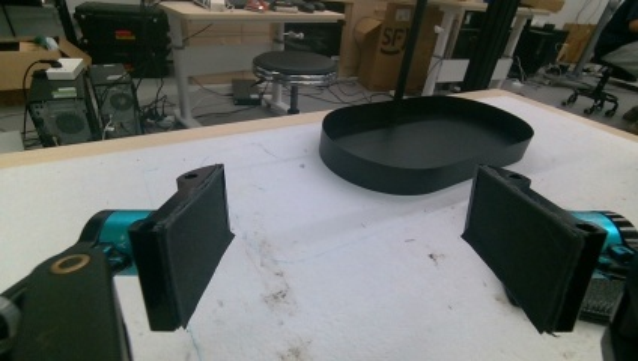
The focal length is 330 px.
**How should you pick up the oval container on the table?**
Grip its thin upright wall gently and lift it slowly, keeping it level.

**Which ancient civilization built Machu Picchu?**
The Inca

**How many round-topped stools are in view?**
Just one

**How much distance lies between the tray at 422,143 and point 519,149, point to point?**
11.2 centimetres.

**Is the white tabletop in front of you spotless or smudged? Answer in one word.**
Smudged

